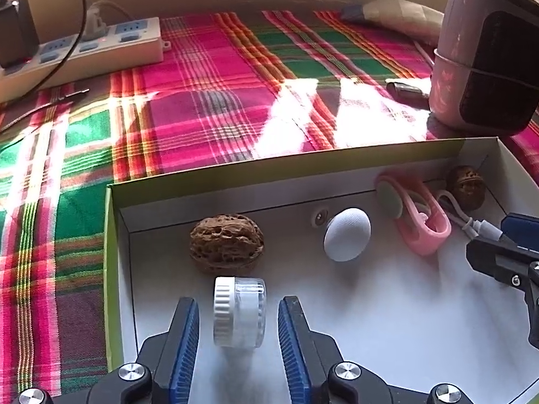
- Is the white lid small enough across to fit between gripper fingers set to 0.044 m?
- yep
- If the white lid were slid to the white power strip, which way would it move in the image, down or up?
- up
- Which horizontal direction does the white power strip take toward the walnut in this image, right or left?
- right
- The white power strip stays put while the walnut is moved to it. Is that move closer to the camera or farther from the camera?
- farther
- To head to the walnut, should the white lid move down or up in the image?
- up
- If the robot picked up the white power strip, which horizontal direction would it need to carry it to reach the white lid?
- right
- Does the white lid lie closer to the camera than the white power strip, or farther from it?
- closer
